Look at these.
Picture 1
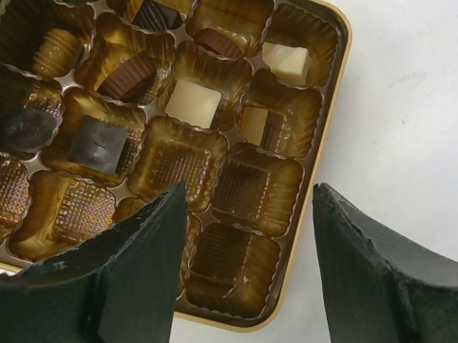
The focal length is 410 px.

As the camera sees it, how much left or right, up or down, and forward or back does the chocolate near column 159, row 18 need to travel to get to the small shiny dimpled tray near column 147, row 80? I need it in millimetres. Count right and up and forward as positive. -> (-4, -38, -9)
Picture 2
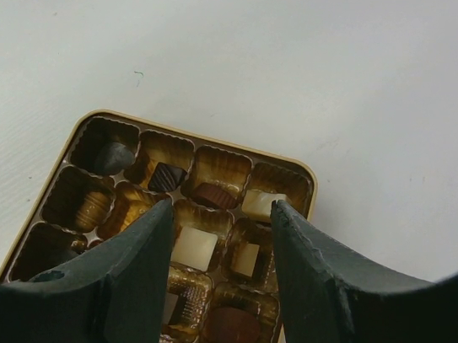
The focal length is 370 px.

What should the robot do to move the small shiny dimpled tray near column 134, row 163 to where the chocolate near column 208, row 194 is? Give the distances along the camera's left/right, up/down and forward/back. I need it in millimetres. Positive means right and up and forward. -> (+54, -22, +4)
